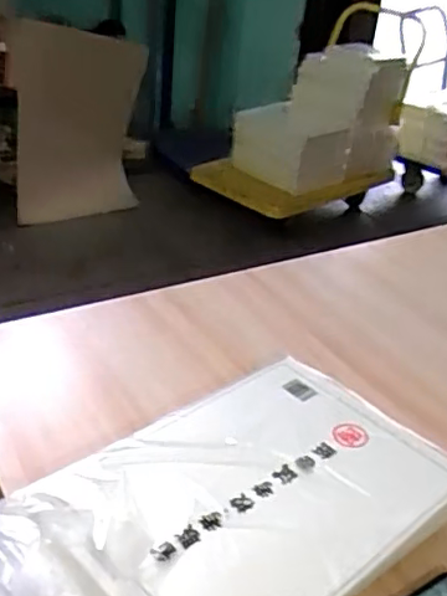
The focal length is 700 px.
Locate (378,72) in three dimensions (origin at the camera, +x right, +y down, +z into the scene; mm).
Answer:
(589, -856, 2745)

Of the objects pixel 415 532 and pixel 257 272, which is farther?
pixel 257 272

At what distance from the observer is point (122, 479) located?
66.7 cm

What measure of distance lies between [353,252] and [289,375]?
398 mm

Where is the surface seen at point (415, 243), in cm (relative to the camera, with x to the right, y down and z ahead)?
(31.6, -8.7, 116.6)

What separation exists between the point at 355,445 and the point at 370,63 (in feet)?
7.619

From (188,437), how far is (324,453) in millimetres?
146

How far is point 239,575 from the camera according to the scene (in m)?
0.597

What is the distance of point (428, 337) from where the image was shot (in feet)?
3.151

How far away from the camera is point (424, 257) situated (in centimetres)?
111.0

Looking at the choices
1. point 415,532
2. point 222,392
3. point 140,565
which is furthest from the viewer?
point 222,392

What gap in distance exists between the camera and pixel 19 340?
0.970 metres

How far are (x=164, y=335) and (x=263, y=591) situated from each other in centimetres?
46.7

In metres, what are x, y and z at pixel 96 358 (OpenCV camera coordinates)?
(-0.175, 0.084, 0.947)

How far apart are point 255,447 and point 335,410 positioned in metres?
0.121

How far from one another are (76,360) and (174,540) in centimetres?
38.5

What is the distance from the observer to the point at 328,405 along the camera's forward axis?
0.805 metres

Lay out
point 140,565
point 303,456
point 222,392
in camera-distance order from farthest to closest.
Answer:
point 222,392, point 303,456, point 140,565

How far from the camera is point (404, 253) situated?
1124 mm

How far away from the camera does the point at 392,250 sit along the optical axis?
1.155 metres

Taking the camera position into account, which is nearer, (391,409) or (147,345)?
(391,409)

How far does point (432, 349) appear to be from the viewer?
3.097 ft

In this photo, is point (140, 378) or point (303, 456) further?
point (140, 378)
